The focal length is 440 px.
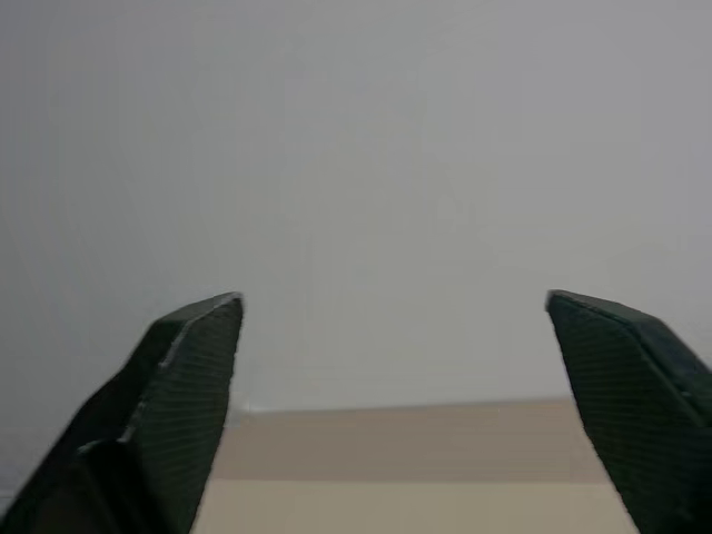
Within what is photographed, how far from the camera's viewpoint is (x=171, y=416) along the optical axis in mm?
65

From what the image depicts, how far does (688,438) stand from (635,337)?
0.053 feet

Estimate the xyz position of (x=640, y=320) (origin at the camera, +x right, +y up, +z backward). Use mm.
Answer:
(47, -8, -72)

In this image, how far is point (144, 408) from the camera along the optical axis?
0.059 meters

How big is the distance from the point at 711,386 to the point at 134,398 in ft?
0.259

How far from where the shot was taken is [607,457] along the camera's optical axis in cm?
7.8

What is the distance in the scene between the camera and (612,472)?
7.7 cm

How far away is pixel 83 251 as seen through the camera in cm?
76.4

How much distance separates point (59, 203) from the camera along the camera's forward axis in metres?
0.767

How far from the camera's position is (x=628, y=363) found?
71 millimetres

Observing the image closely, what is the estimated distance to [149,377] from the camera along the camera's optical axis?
62 millimetres

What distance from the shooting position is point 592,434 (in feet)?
0.277

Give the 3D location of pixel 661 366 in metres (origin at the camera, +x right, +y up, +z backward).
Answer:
(0.045, -0.014, -0.064)

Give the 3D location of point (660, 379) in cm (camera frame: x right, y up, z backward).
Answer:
(4.4, -1.6, -6.3)
